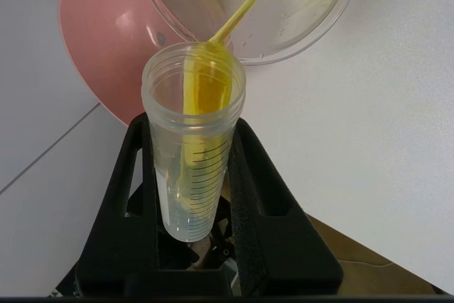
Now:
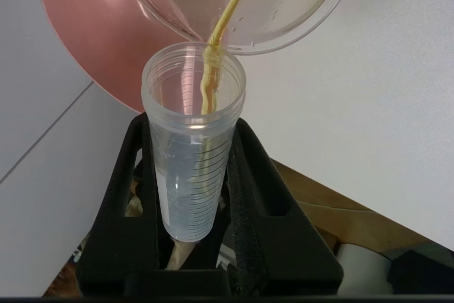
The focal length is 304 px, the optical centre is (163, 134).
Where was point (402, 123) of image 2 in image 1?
[395, 155]
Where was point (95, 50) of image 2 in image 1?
[103, 71]
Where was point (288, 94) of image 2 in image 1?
[286, 124]
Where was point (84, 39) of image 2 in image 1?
[94, 61]
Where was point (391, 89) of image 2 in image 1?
[384, 121]
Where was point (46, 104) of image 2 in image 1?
[47, 124]
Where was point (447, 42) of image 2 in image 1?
[433, 77]
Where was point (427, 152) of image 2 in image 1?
[420, 185]
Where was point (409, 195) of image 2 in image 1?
[404, 231]
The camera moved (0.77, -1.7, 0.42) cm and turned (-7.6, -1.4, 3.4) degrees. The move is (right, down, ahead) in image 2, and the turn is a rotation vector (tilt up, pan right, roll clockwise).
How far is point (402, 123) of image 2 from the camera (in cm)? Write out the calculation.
In image 1: (395, 155)
Lens distortion: small
With the camera's turn undone = (395, 155) rotated by (7.6, 1.4, -3.4) degrees = (407, 100)
Disparity in y = 100 - 123 = -23 px
Pixels from centre = 100 - 134 = -34 px
Depth = (focal length * move down - pixels from centre * move ahead) / disparity = (304 * (-1.7) - (-34) * 0.42) / (-23) = (-516.8 - (-14.28)) / (-23) = -502.52 / (-23) = 21.8 cm
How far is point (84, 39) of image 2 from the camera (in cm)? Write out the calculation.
In image 1: (94, 61)
Lens distortion: small
With the camera's turn undone = (94, 61) rotated by (7.6, 1.4, -3.4) degrees = (94, 21)
Disparity in y = 21 - 39 = -18 px
Pixels from centre = 21 - 134 = -113 px
Depth = (focal length * move down - pixels from centre * move ahead) / disparity = (304 * (-1.7) - (-113) * 0.42) / (-18) = (-516.8 - (-47.46)) / (-18) = -469.34 / (-18) = 26.1 cm
